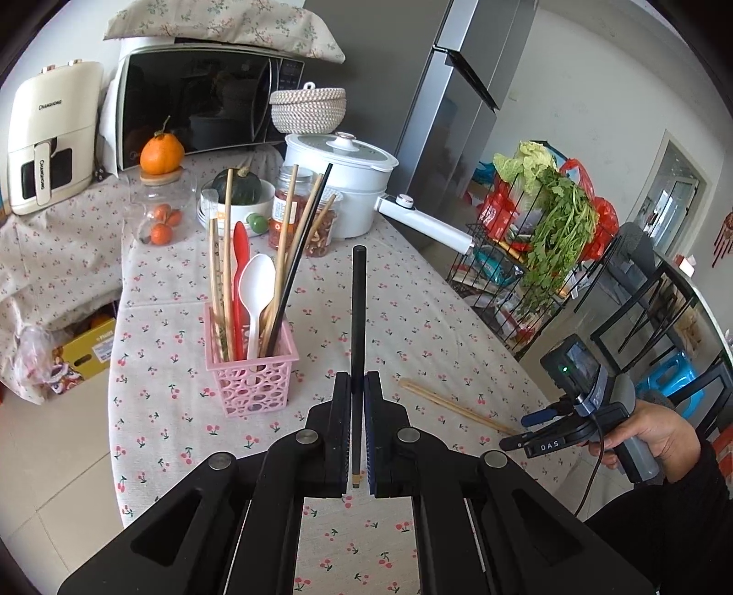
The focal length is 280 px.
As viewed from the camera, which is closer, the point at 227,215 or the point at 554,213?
the point at 227,215

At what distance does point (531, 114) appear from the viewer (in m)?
2.078

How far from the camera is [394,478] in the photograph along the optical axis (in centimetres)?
6.3

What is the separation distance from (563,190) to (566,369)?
0.330 metres

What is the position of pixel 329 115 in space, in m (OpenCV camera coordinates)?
(-0.061, -0.408, 0.489)

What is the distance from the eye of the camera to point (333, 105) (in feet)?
1.577

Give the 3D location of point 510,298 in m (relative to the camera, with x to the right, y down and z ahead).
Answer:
(0.362, -0.025, 0.599)

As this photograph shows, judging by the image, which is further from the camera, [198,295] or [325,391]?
[198,295]

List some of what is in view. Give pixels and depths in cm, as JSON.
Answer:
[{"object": "utensil basket", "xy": [250, 366], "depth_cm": 20.9}, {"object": "pot", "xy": [339, 183], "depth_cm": 46.9}]

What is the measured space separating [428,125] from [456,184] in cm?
65.2

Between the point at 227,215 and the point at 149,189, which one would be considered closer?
the point at 227,215

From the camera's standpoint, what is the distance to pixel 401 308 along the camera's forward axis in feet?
1.561

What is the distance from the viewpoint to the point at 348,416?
0.088 m

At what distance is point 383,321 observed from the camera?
44.0 centimetres

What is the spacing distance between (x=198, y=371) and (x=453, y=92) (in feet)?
2.827

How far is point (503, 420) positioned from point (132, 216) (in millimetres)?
768

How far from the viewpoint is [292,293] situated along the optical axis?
1.405 feet

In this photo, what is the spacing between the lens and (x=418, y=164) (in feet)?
2.265
